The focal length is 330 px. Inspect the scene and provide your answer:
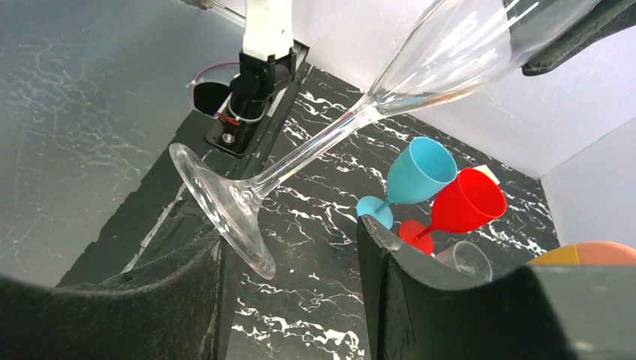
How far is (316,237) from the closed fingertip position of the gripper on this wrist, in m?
0.370

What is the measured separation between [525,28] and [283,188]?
0.430 metres

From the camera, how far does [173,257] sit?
0.305ft

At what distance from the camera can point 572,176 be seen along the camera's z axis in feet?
2.718

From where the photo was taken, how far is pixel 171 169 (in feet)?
1.571

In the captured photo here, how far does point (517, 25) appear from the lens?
14.5 cm

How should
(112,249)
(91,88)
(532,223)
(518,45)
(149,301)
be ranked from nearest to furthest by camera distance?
(149,301)
(518,45)
(112,249)
(91,88)
(532,223)

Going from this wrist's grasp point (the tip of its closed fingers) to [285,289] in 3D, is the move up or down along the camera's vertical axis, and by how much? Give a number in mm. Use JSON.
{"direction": "down", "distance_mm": 128}

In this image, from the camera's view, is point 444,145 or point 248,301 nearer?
point 248,301

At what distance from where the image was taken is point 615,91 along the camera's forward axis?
2.336ft

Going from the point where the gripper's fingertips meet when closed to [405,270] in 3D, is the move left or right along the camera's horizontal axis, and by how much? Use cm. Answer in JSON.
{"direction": "right", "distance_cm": 2.9}

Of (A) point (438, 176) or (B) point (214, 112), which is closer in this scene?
(A) point (438, 176)

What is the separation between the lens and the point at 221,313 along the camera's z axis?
0.104m

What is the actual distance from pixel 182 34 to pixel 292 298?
0.569 metres

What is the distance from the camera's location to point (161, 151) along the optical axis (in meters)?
0.490

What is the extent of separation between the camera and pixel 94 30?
57.7cm

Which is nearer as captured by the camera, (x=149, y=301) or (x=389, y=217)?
(x=149, y=301)

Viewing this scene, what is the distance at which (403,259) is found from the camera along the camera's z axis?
0.089 m

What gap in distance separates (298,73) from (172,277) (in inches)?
28.24

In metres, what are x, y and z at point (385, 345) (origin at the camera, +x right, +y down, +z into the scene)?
(0.019, 0.045, 0.090)

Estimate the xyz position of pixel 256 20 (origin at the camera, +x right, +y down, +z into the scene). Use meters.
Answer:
(-0.085, -0.222, 0.441)

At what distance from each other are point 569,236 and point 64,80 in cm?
106.6

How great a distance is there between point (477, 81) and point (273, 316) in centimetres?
37.3

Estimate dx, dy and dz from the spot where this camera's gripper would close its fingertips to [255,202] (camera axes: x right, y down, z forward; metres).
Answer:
(-0.020, -0.009, -0.006)

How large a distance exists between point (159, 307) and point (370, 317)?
0.242ft

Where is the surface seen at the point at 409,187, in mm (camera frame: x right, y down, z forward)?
(130, 5, 463)

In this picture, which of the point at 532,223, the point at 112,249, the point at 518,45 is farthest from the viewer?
the point at 532,223
